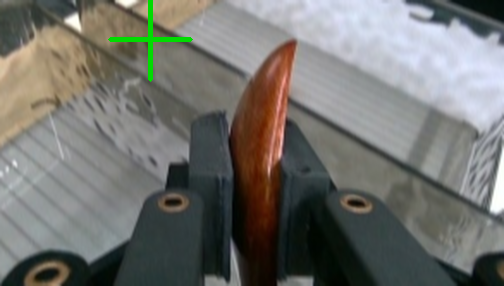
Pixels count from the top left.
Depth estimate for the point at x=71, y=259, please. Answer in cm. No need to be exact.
6 cm

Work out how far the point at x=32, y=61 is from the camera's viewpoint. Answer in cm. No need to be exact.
20 cm

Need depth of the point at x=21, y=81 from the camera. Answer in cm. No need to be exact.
21 cm

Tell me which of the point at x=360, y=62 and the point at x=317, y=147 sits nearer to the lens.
the point at x=317, y=147

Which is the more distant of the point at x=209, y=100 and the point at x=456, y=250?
the point at x=209, y=100

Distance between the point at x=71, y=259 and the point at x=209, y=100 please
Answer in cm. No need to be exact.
15 cm

